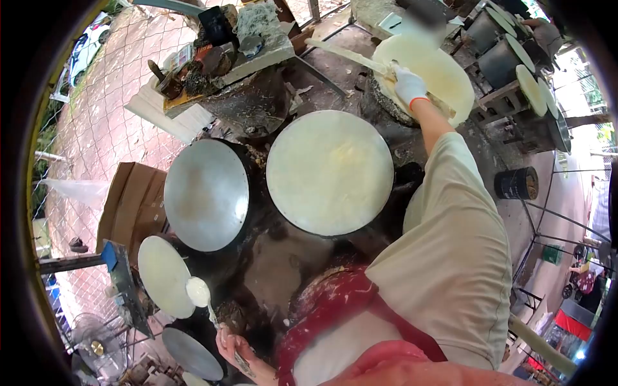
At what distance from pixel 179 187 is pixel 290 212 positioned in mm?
410

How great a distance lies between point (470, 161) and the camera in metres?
0.259

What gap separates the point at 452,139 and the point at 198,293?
705 mm

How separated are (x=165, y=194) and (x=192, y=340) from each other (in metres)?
0.616

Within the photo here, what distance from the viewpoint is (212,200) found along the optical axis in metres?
0.570

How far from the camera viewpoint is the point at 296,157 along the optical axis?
1.916 feet

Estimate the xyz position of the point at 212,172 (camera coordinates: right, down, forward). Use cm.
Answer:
(-35.6, -10.7, 56.2)

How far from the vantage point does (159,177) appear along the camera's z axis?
3.529 feet

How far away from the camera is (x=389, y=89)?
510 mm

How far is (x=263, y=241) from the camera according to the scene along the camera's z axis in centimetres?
137.3

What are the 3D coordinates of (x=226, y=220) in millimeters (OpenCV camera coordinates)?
(-308, 49, 580)

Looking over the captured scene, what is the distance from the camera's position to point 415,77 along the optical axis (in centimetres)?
41.7

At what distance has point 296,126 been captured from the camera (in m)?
0.581

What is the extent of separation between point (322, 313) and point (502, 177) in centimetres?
207.7

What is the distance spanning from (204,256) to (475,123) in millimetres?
2374

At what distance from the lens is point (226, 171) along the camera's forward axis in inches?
22.43

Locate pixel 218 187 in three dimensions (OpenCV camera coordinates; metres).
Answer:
(-0.331, -0.058, 0.570)
